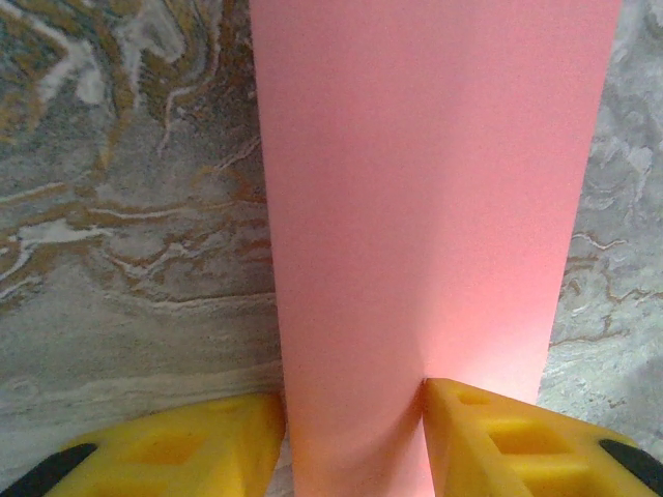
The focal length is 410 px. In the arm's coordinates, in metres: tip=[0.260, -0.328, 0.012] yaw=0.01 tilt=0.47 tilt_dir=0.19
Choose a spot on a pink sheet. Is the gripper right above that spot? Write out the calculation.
Pink sheet: at (427, 124)
Where the gripper would land: (342, 401)
Error right in the image ≈ 0.014 m
Error up in the image ≈ 0.061 m
Image right, in the arm's axes = (cos(yaw), sin(yaw)) = (cos(0.01), sin(0.01)) = (1.000, 0.010)
Image up, in the arm's axes = (-sin(yaw), cos(yaw)) = (-0.010, 1.000)
Move = error right · image right + error up · image up = 0.014 · (1.000, 0.010) + 0.061 · (-0.010, 1.000) = (0.013, 0.061) m
New position = tip + move = (0.260, -0.328) + (0.013, 0.061) = (0.273, -0.267) m
Distance to move = √(0.013² + 0.061²) = 0.062 m
Lined up (within 0.02 m)? 0.062 ≥ 0.02, so no
